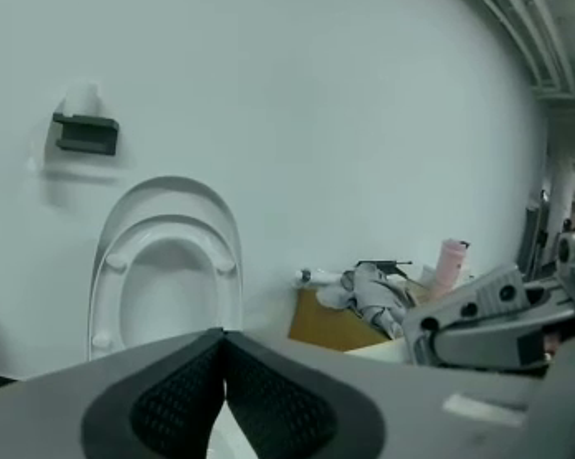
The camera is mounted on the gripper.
> How much larger is the depth of the surface at (417, 231) than that of the surface at (308, 302)?
[1] 18.4 cm [2] 36.8 cm [3] 9.2 cm [4] 4.6 cm
[2]
> Given the raised lid at (167, 256) and the surface at (397, 293), return the one closer to the camera.
[1] the raised lid at (167, 256) [2] the surface at (397, 293)
[1]
> What's the depth of the surface at (286, 73) in this frame?
[1] 168.4 cm [2] 355.4 cm [3] 79.8 cm [4] 37.8 cm
[3]
> Tell me the distance from the camera to the surface at (311, 136).
[1] 180.1 cm [2] 89.8 cm [3] 44.8 cm [4] 22.3 cm
[2]
> What is the depth value of the surface at (17, 278)?
[1] 160.9 cm [2] 50.9 cm [3] 90.5 cm [4] 28.6 cm
[2]
> Guess how far the surface at (195, 4) is from the lens.
[1] 59.0 cm [2] 27.3 cm
[1]
> What is the distance between the raised lid at (167, 256) and the surface at (195, 4), measured point to point?
[1] 126.6 cm [2] 81.0 cm
[2]
